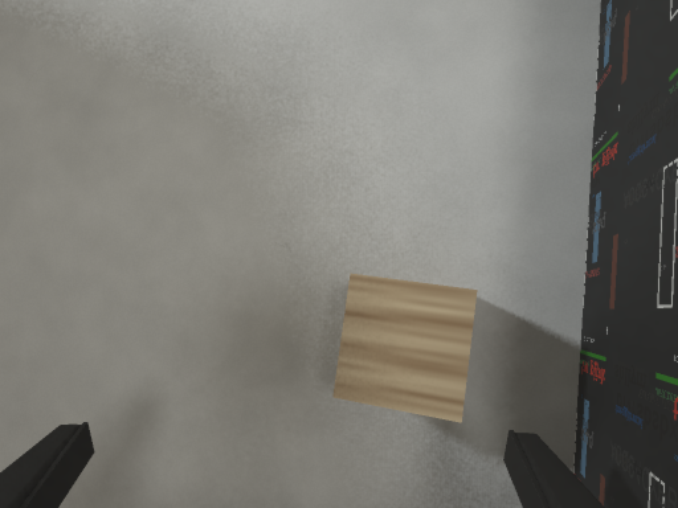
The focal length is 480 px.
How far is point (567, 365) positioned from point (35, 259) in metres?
0.23

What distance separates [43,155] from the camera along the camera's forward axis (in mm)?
230

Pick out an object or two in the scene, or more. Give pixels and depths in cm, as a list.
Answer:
- cube [405, 345]: 14.3 cm

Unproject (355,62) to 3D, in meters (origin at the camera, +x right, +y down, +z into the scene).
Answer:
(0.007, -0.080, 0.199)

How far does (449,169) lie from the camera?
18.5 centimetres

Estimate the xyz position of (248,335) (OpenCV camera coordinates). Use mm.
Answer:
(-37, 34, 196)

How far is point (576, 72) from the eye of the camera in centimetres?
17.8

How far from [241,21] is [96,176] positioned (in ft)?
0.32

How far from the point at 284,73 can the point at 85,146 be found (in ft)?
0.33

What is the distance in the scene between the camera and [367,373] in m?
0.14

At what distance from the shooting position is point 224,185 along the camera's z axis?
206mm

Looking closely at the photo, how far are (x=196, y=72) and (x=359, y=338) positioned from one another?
147mm

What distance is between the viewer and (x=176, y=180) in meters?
0.21

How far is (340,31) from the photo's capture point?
20.2 centimetres

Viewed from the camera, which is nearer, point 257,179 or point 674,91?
point 674,91

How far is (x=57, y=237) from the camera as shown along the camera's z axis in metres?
0.22

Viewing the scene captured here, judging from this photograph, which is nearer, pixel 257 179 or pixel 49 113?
pixel 257 179

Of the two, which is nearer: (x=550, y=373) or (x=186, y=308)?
(x=550, y=373)
